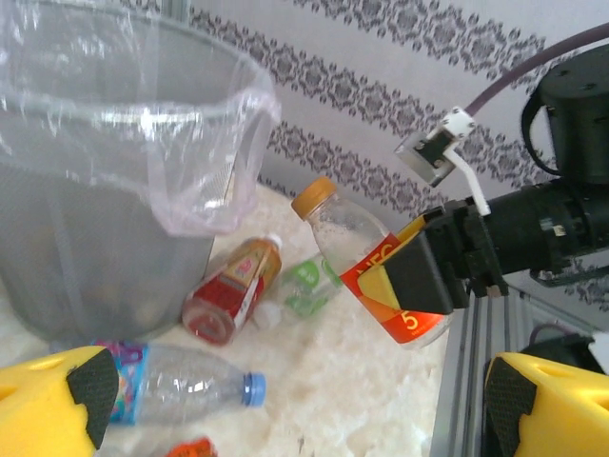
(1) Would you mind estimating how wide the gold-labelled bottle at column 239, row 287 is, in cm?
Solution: ~6.3cm.
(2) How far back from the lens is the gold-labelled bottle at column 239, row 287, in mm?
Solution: ~425mm.
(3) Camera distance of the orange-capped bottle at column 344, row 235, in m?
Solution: ~0.300m.
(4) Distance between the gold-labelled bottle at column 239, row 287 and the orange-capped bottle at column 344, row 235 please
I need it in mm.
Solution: ~173mm.
